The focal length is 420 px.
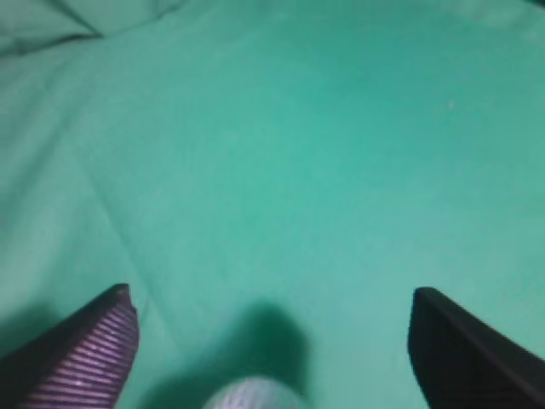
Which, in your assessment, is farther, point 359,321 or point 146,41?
point 146,41

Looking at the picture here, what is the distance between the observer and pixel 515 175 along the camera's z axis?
0.27 m

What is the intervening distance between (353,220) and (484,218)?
0.08 metres

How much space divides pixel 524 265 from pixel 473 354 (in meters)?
0.17

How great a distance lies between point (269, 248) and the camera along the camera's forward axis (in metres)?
0.24

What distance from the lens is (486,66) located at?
0.33 m

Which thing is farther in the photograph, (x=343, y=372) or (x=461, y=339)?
(x=343, y=372)

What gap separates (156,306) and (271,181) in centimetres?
10.2

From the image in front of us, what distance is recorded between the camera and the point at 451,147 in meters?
0.28

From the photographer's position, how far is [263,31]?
13.74 inches

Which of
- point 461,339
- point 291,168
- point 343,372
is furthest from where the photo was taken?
point 291,168

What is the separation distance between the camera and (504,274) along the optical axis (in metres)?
0.23

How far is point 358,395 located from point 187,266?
0.364 ft

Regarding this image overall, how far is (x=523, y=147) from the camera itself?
0.923ft

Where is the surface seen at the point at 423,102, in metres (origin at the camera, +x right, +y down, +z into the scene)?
(0.110, -0.064, 0.310)

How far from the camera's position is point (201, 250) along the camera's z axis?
0.800 feet

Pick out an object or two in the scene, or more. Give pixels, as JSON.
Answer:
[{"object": "ball", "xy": [256, 394]}]

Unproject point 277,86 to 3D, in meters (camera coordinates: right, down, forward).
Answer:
(0.002, -0.078, 0.317)
